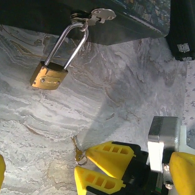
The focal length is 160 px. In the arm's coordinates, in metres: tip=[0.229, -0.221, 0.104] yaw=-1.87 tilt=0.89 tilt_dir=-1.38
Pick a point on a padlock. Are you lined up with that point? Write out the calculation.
Padlock: pixel (49, 77)
Spot straight below the gripper: (14, 133)
Error right in the image ≈ 0.025 m
Error up in the image ≈ 0.053 m
Image right, in the arm's axes = (cos(yaw), sin(yaw)) = (cos(-1.87), sin(-1.87)) = (-0.295, -0.956)
Image up, in the arm's axes = (-sin(yaw), cos(yaw)) = (0.956, -0.295)
Move = error right * image right + error up * image up = 0.025 * (-0.295, -0.956) + 0.053 * (0.956, -0.295) = (0.043, -0.040) m
Goal = tip + move = (0.229, -0.221) + (0.043, -0.040) = (0.272, -0.261) m
Distance to move = sqrt(0.043^2 + (-0.040)^2) = 0.059 m
Lined up (within 0.02 m)? 0.059 >= 0.02, so no
